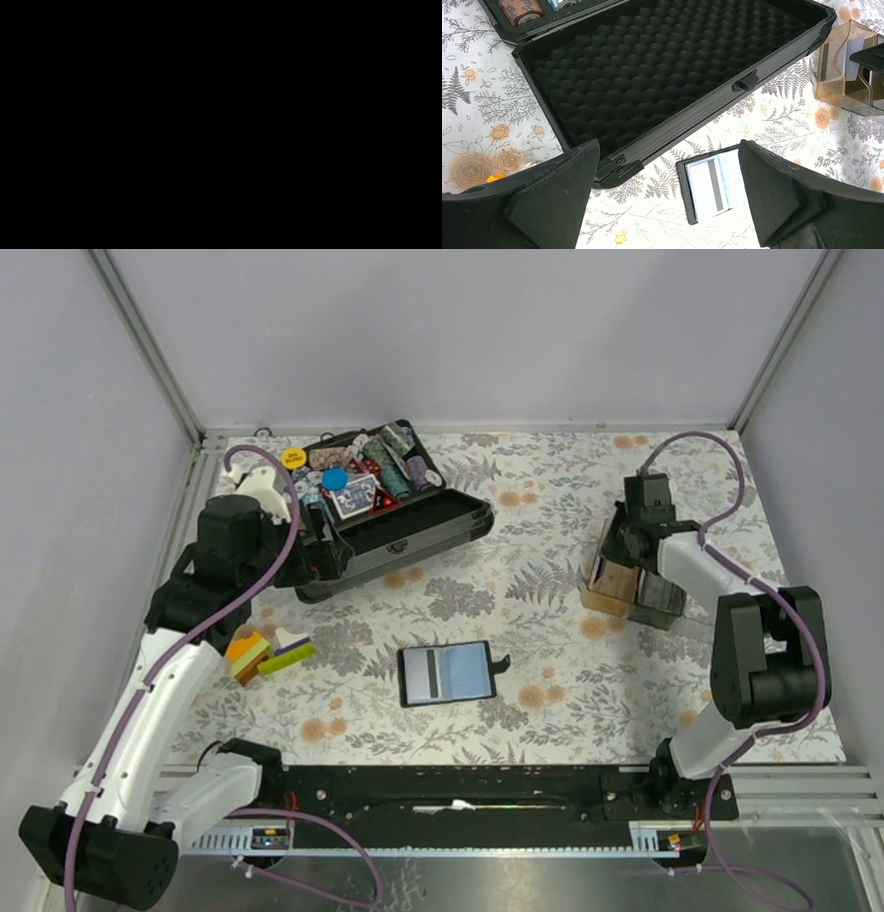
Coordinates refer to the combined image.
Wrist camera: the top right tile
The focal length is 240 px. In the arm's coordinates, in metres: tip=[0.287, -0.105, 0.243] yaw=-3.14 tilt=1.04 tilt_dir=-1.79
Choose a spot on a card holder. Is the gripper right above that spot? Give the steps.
Card holder: at (713, 184)
Where the gripper would land: (649, 146)
Error right in the picture ≈ 0.155 m
Error up in the picture ≈ -0.060 m
Picture right, in the arm's axes = (cos(yaw), sin(yaw)) = (cos(-3.14), sin(-3.14)) = (-1.000, -0.002)
Picture up, in the arm's axes = (-sin(yaw), cos(yaw)) = (0.002, -1.000)
Move = error right × picture right + error up × picture up = 0.155 × (-1.000, -0.002) + (-0.060) × (0.002, -1.000) = (-0.155, 0.060) m
Goal = tip + move = (0.287, -0.105) + (-0.155, 0.060) = (0.132, -0.045) m
Length of the move = √((-0.155)² + 0.060²) = 0.166 m
Lined up (within 0.02 m)? 0.166 ≥ 0.02, so no
